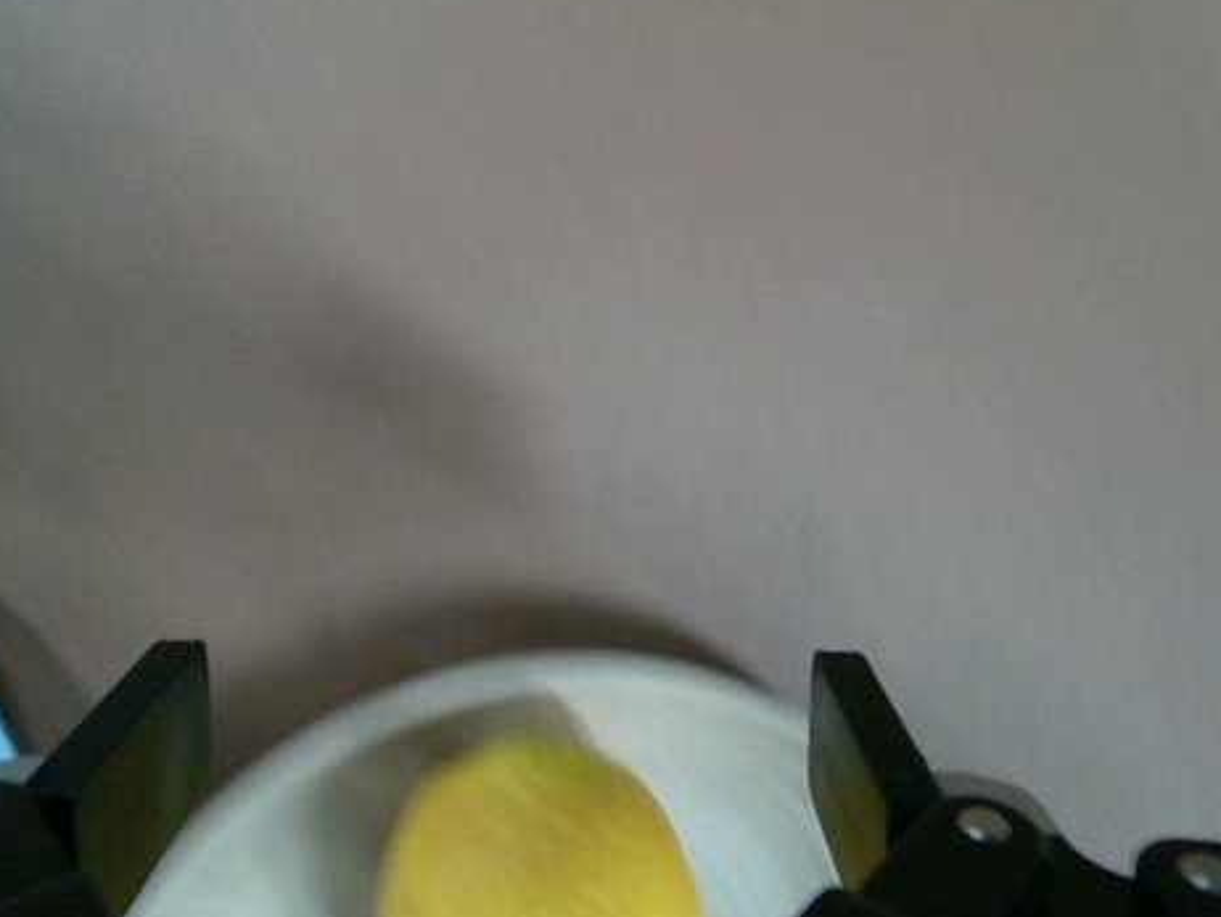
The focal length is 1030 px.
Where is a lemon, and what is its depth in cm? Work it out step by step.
Position in the image: (529, 836)
Endpoints: (392, 836), (675, 836)
Size in the image = 675 - 392 = 283 px
True size: about 5.3 cm
Depth = focal length * true size / size in the image = 1030 * 5.3 / 283 = 19.3 cm
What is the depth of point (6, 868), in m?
0.10
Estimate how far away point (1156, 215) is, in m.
0.26
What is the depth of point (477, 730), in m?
0.22
